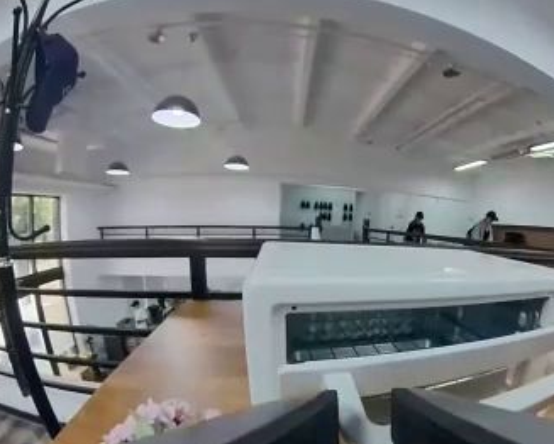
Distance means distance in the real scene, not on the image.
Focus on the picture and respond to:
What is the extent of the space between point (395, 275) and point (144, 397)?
484 millimetres

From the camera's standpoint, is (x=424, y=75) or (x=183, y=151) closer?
(x=424, y=75)

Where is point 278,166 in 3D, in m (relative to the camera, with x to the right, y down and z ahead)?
(0.015, -1.263, 6.052)

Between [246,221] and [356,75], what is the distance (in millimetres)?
3926

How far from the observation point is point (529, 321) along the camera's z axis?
0.198m

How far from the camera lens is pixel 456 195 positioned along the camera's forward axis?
17.328 feet

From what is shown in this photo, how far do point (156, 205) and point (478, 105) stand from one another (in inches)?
269.28

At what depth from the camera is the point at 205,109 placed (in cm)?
510.0

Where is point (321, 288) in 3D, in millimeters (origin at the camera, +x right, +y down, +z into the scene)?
(29, 45, 169)

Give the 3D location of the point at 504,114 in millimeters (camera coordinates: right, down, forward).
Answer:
(3604, -2054, 3119)

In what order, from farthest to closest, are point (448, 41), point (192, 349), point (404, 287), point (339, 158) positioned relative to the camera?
1. point (339, 158)
2. point (448, 41)
3. point (192, 349)
4. point (404, 287)

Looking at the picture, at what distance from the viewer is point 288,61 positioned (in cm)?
383.2

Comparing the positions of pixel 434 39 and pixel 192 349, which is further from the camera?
pixel 434 39

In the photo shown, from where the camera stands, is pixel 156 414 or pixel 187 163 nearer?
pixel 156 414

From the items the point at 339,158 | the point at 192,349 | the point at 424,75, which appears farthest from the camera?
the point at 339,158

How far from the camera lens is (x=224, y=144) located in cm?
590.7

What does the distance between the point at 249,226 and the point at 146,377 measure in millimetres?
5897

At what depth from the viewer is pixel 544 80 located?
959 millimetres

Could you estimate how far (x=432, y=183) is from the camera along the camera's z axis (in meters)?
5.515

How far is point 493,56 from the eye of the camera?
1.012 meters

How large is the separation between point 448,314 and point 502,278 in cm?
25.5

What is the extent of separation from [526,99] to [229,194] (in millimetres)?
6065

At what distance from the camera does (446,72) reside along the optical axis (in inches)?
92.05
